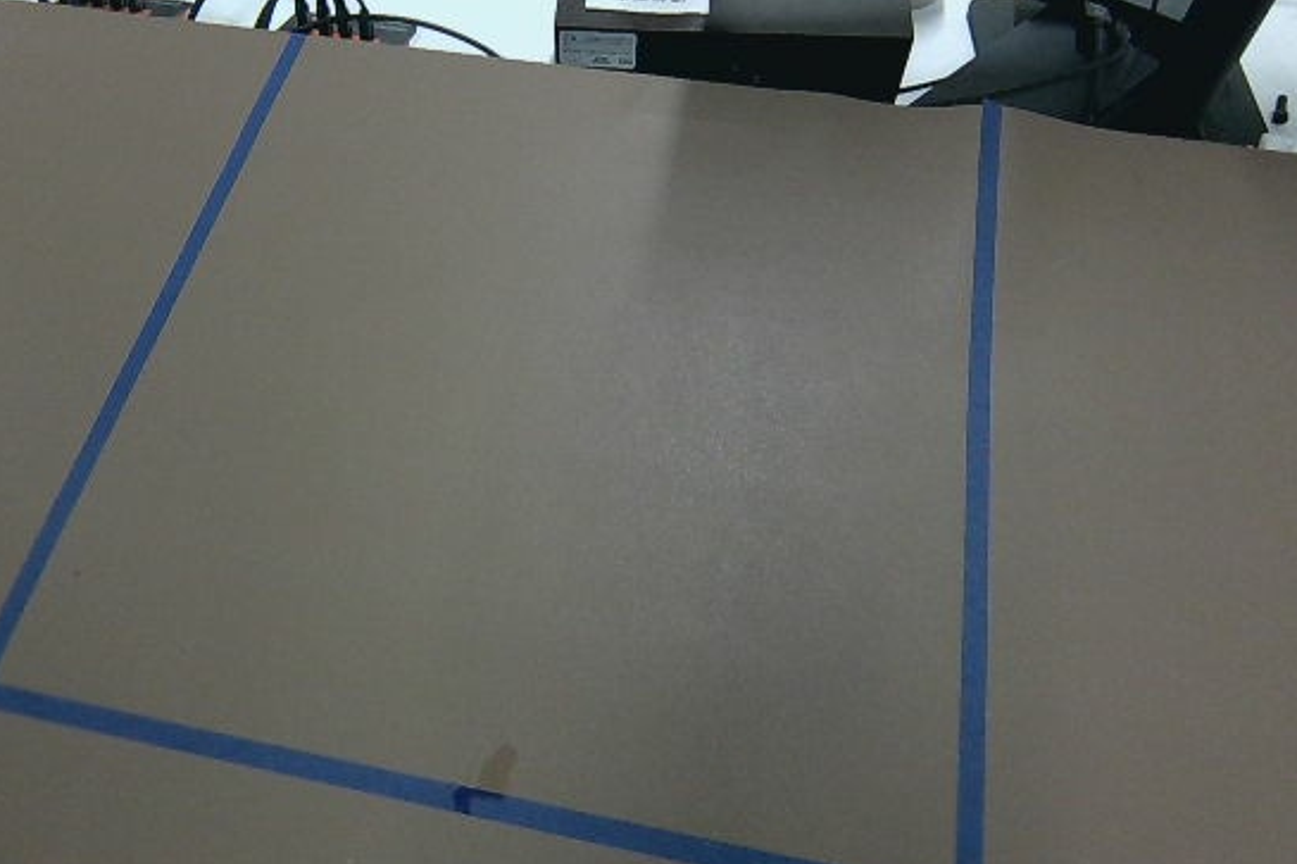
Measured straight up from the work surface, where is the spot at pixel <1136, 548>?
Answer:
0.0 in
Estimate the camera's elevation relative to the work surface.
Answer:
17.8 in
